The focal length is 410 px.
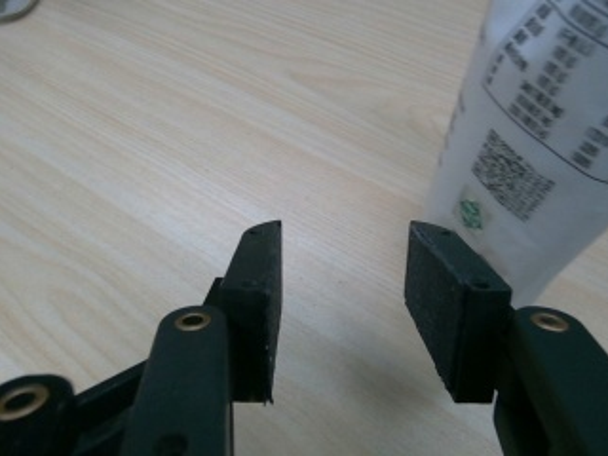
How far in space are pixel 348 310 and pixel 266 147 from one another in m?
0.10

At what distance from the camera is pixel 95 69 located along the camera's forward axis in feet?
0.81

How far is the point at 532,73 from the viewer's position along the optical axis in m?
0.09

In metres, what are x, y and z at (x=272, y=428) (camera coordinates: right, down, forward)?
(-0.010, 0.066, 0.135)

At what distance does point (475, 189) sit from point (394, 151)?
110mm

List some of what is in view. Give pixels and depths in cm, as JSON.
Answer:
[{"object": "pouch", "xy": [572, 122], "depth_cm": 8.2}]

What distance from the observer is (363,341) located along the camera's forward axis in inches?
6.12

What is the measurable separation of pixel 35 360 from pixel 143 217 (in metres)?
0.07

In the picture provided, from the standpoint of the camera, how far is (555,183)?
9.0 centimetres

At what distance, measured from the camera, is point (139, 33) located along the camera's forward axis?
27.5 cm

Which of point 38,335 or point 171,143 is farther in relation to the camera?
point 171,143

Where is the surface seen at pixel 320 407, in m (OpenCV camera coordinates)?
(0.006, 0.061, 0.140)

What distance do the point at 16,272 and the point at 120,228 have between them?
4.2 cm

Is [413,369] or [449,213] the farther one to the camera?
[413,369]

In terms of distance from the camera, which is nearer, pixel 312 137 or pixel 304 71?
pixel 312 137

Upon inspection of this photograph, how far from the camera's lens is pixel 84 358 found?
14.5 centimetres

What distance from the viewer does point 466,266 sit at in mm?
79

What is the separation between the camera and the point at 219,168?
0.20 m
